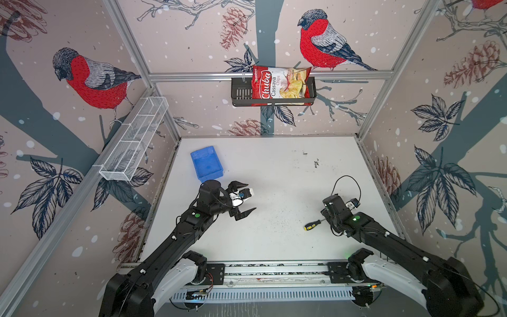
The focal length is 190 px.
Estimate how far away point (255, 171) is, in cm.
107.2
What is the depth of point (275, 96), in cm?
89.8
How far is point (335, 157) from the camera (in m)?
1.131
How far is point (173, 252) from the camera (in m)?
0.483
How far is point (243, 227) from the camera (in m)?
0.870
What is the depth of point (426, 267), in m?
0.436
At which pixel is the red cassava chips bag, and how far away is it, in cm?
(267, 82), 88.9 cm
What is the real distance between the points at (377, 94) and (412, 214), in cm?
62.3
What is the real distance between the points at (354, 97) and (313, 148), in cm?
36.5
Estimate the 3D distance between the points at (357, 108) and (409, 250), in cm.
83.2
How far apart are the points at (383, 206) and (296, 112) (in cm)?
67.3
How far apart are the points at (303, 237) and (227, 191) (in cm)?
40.3
